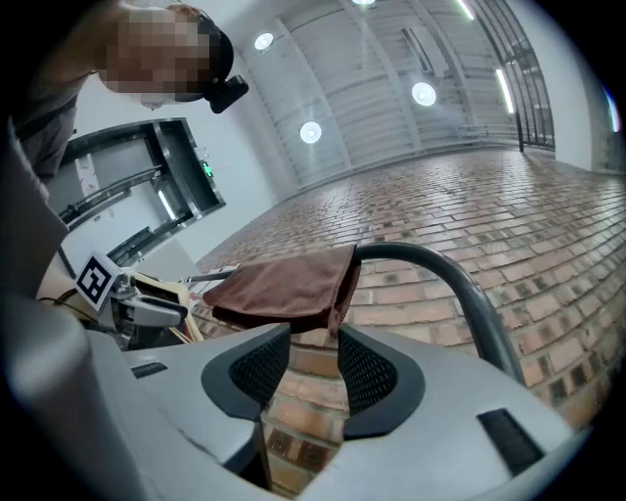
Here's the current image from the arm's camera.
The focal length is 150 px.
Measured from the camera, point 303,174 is 4.15 m away.
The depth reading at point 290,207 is 2.25 m.
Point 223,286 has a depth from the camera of 0.28 m.
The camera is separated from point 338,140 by 3.39 m.
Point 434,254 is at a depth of 0.14 m.
